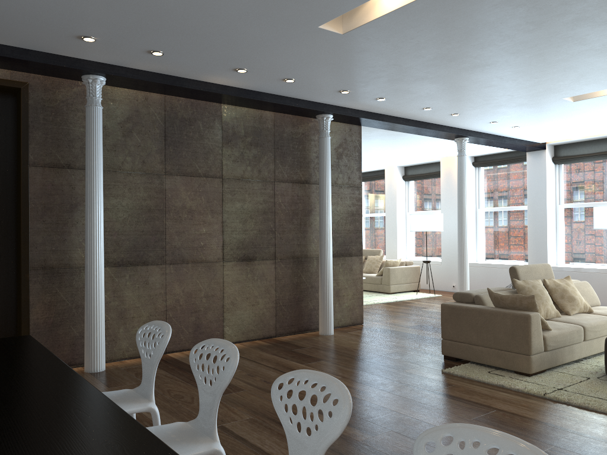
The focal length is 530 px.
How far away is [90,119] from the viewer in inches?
202

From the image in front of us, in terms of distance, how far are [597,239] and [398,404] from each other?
7.26 meters

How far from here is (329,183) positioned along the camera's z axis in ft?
22.7

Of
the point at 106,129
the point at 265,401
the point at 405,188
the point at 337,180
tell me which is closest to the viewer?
the point at 265,401

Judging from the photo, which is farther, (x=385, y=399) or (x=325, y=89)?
(x=325, y=89)

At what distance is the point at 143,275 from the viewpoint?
5.72 m

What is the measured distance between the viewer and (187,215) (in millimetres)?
6041

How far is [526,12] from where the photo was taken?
399 cm

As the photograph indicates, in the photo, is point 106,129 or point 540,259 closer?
point 106,129

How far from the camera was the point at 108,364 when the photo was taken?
5436 millimetres

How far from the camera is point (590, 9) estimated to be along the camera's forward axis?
156 inches

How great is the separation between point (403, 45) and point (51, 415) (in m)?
4.07

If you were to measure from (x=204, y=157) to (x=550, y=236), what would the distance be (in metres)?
7.12

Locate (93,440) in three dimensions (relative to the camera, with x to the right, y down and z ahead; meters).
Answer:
(-0.61, 0.62, 1.53)

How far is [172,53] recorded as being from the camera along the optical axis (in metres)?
4.83

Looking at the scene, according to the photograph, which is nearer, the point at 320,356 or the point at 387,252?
the point at 320,356

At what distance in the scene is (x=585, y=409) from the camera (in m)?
3.91

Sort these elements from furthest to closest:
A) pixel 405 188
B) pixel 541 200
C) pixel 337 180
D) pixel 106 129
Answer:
pixel 405 188 → pixel 541 200 → pixel 337 180 → pixel 106 129

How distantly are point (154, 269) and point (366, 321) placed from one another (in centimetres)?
349

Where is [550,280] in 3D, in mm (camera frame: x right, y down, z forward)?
(2883, 618, 6124)

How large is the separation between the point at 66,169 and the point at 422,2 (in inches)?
146

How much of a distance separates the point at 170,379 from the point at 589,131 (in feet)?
25.4

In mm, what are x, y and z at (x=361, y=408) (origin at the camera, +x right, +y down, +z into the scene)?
(438, 1372, 3982)
